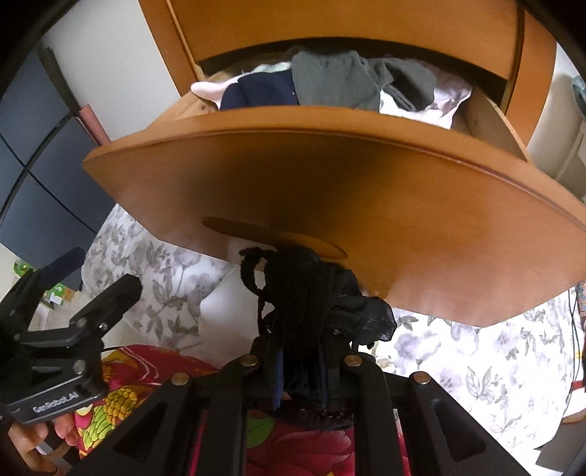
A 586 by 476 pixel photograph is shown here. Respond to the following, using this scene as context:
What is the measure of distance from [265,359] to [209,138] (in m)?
0.088

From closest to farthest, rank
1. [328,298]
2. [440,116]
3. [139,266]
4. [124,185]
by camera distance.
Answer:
[328,298] → [124,185] → [440,116] → [139,266]

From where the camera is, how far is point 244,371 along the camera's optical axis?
0.071m

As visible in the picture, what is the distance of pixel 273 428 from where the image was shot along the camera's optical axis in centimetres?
11.1

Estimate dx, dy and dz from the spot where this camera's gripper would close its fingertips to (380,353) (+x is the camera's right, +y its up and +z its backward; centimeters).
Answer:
(10.8, -8.8, -13.3)

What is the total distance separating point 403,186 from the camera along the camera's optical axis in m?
0.065

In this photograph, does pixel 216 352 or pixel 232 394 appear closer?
pixel 232 394

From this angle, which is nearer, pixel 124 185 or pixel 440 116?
pixel 124 185

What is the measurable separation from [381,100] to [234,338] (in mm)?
302

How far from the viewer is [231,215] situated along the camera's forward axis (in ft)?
0.410

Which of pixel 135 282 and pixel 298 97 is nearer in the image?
pixel 135 282

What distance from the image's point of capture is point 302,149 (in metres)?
0.067

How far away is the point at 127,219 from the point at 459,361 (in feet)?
2.545

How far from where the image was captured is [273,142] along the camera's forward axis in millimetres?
68

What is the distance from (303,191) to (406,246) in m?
0.052

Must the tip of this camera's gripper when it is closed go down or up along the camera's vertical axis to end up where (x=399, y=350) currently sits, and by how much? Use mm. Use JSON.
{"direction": "down", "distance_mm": 86}

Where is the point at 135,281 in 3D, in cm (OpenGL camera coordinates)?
(-9.6, -1.4, -10.8)

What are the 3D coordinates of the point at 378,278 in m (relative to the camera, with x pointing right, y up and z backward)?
(0.051, -0.013, -0.133)

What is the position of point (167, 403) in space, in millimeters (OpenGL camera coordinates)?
(-40, -45, -50)

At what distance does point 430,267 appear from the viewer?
0.325ft

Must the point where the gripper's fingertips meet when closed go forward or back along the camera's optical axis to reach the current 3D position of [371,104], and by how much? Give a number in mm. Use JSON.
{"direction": "forward", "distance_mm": 30}

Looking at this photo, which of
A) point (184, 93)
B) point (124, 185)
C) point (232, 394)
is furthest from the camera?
point (184, 93)

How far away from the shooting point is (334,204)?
87mm

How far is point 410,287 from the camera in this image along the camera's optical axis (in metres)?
0.128

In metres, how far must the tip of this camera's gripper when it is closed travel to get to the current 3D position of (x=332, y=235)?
0.054

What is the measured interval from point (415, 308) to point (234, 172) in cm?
15.7

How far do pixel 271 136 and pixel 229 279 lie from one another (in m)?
0.230
